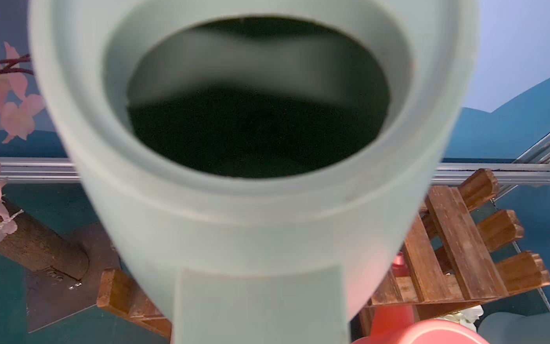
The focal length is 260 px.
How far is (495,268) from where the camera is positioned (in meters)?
0.209

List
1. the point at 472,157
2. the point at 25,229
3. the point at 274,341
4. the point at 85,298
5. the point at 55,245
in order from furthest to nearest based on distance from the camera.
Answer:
1. the point at 472,157
2. the point at 85,298
3. the point at 55,245
4. the point at 25,229
5. the point at 274,341

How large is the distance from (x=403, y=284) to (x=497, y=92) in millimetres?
405

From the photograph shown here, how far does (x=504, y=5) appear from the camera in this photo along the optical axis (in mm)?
337

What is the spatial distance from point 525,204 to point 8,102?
837mm

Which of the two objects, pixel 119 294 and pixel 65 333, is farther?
pixel 65 333

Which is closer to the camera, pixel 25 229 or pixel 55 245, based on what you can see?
pixel 25 229

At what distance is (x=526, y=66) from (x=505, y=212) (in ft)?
1.049

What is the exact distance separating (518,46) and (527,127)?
0.656ft

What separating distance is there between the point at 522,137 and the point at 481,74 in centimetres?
21.0

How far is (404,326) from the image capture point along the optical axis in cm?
19.2

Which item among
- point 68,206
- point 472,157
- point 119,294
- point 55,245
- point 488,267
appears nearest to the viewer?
point 119,294

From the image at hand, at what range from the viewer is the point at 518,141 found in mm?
532

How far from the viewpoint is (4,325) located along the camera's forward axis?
364 millimetres

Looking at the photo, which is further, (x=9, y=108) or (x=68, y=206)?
(x=68, y=206)

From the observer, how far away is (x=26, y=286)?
1.296 feet

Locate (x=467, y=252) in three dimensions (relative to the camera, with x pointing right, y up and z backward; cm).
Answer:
(15.4, -6.1, -21.2)

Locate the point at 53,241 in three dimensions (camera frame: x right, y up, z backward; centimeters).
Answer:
(-30.6, -9.0, -34.7)

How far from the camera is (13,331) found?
36.2 centimetres

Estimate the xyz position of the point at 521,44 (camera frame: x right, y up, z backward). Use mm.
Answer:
(331, 158, -380)

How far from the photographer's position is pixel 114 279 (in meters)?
0.156

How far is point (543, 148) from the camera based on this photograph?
53.2 centimetres

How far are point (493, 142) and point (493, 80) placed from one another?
161 millimetres
